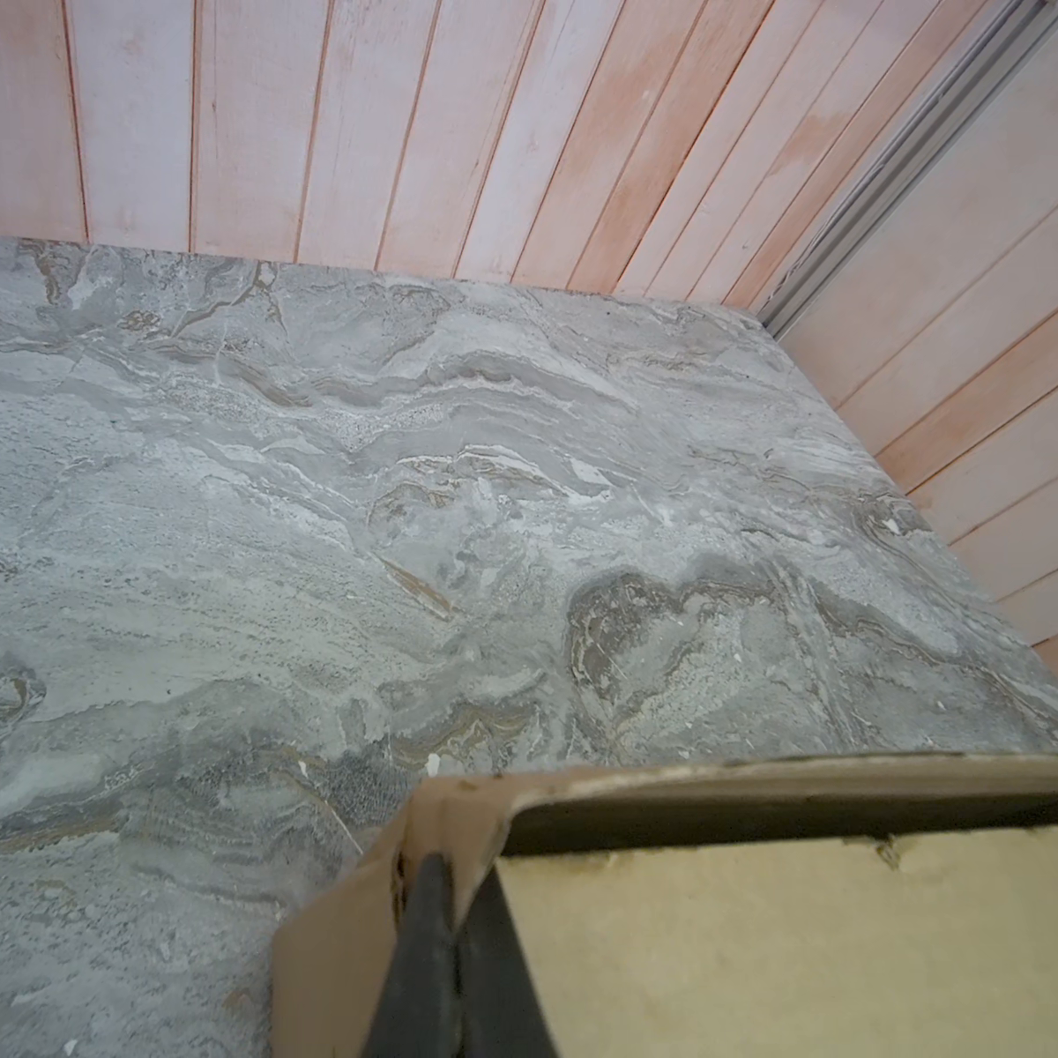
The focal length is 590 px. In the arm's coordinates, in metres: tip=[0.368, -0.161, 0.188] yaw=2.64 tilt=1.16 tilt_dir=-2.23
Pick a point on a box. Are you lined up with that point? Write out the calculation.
Box: at (927, 901)
Going straight down, the gripper lands at: (449, 888)
Gap right in the image ≈ 0.116 m
Gap up in the image ≈ 0.003 m
Image right, in the arm's axes = (cos(yaw), sin(yaw)) = (cos(2.64), sin(2.64)) = (-0.877, 0.481)
Image up, in the arm's axes = (-sin(yaw), cos(yaw)) = (-0.481, -0.877)
Move = gap right × image right + gap up × image up = 0.116 × (-0.877, 0.481) + 0.003 × (-0.481, -0.877) = (-0.103, 0.053) m
New position = tip + move = (0.368, -0.161) + (-0.103, 0.053) = (0.265, -0.108) m
Distance to move = √((-0.103)² + 0.053²) = 0.116 m
Lined up (within 0.02 m)? 0.116 ≥ 0.02, so no
